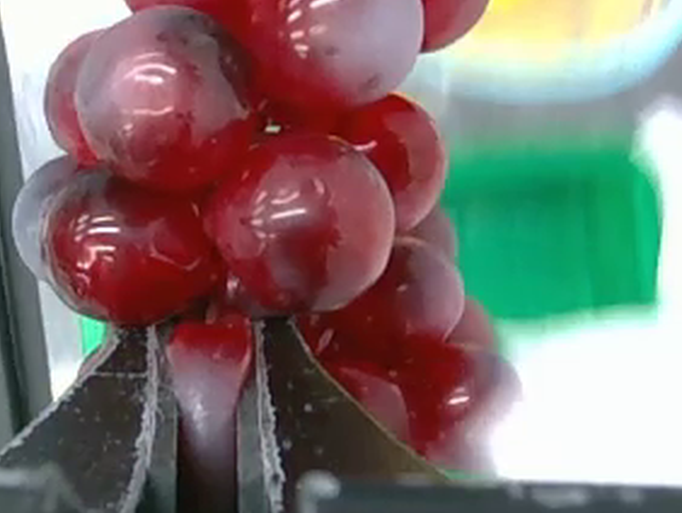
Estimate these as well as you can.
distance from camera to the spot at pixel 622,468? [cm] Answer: 46.1
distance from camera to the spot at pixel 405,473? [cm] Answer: 8.1
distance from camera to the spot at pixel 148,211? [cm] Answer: 11.0
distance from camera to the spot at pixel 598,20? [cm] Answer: 47.2
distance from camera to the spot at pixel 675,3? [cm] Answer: 47.5
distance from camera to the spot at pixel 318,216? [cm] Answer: 10.5
